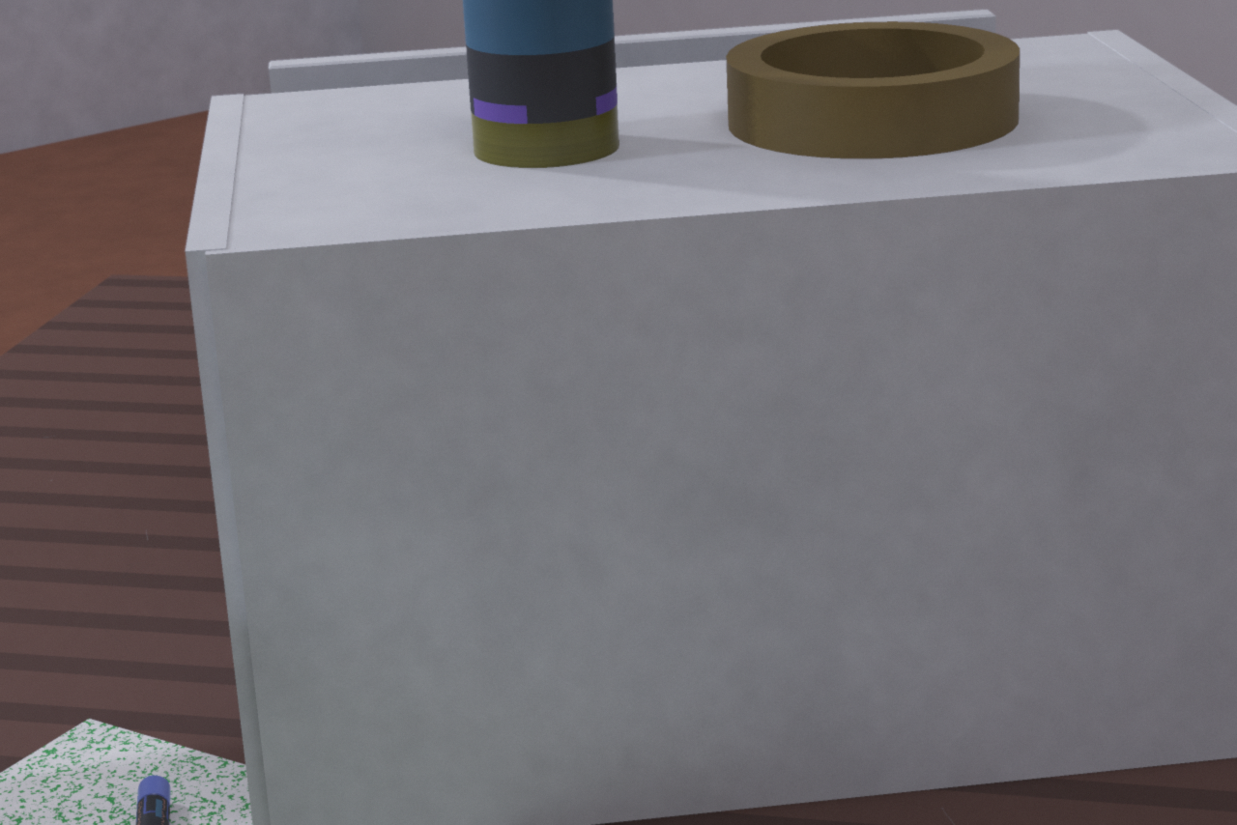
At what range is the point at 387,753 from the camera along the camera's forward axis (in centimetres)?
77.1

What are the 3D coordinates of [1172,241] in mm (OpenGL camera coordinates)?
(173, 53, -741)

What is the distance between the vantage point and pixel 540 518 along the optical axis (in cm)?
74.8

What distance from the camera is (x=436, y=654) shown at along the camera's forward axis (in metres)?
0.761

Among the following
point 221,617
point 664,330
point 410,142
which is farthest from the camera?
point 221,617

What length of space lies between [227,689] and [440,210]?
24.7 centimetres

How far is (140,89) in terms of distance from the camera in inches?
175.49

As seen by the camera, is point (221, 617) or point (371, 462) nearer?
point (371, 462)

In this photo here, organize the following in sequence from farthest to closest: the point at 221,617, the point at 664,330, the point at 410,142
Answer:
the point at 221,617, the point at 410,142, the point at 664,330

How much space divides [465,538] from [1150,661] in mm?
235

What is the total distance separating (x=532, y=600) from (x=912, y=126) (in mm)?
196

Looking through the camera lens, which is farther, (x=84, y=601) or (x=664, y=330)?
(x=84, y=601)

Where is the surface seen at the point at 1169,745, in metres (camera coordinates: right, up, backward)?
(0.187, -0.113, -0.806)

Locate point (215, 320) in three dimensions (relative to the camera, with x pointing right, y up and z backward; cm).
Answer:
(-12.1, 2.8, -71.2)

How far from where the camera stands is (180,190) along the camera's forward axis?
4020mm

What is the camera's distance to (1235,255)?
74.5cm

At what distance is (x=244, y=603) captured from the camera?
2.461 feet

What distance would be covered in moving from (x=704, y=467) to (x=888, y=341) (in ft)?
0.229

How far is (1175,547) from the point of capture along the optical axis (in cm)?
77.9

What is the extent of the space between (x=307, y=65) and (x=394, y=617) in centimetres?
33.7

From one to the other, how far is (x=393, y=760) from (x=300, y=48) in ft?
13.133

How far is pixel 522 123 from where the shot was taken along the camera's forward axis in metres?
0.774

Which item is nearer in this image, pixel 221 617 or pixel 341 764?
pixel 341 764
